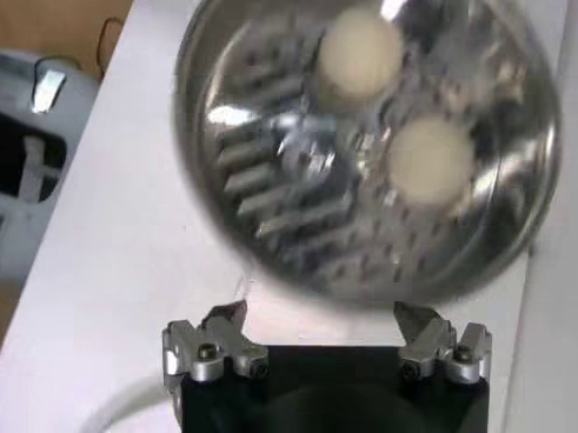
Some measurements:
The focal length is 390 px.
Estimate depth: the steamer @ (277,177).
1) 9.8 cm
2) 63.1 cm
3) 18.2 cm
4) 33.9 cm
4
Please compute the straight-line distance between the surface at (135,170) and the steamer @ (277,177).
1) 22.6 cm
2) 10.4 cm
1
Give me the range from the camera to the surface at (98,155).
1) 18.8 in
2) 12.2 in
1
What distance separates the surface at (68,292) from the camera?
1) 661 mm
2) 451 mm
2
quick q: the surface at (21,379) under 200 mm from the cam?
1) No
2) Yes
1
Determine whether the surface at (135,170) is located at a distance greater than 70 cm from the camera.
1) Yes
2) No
2
